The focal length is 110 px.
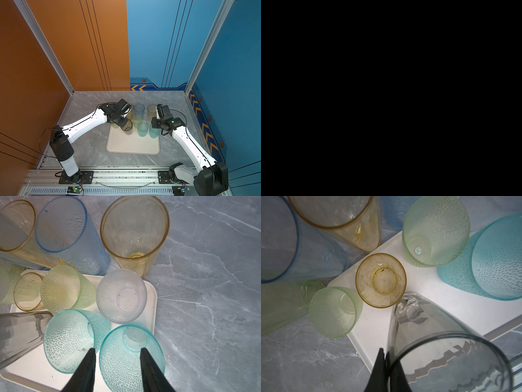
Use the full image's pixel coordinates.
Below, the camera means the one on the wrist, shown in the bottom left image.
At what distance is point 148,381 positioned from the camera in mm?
76

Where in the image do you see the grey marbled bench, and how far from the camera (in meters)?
(221,281), 0.249 meters

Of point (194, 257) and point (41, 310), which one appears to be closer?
point (41, 310)

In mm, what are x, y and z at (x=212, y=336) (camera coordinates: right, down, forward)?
(161, 78, 238)

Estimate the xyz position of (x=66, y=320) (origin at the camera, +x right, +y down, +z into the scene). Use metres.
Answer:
(-0.108, 0.041, 0.174)

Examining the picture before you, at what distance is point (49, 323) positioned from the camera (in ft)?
0.490

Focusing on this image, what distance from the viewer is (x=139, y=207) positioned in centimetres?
14.7

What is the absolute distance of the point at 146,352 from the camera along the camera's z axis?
88 mm

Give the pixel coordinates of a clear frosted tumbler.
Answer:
[121, 296]

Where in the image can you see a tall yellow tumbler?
[134,230]

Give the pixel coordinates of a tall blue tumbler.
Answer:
(68, 230)

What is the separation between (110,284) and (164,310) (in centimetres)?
13.9

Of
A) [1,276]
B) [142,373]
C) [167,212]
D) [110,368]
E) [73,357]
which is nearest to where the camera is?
[142,373]

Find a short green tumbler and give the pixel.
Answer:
[63, 287]

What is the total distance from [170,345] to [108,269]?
21.3 centimetres

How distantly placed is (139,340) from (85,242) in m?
0.206

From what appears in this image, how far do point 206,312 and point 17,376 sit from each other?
0.474m

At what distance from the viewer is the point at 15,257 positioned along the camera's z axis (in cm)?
20.4

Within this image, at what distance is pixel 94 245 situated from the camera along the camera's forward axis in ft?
0.571

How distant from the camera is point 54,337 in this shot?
0.161 m

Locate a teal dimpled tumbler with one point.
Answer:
(119, 370)

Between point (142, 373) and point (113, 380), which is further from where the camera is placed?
point (113, 380)

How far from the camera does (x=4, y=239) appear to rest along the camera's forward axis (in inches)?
6.37
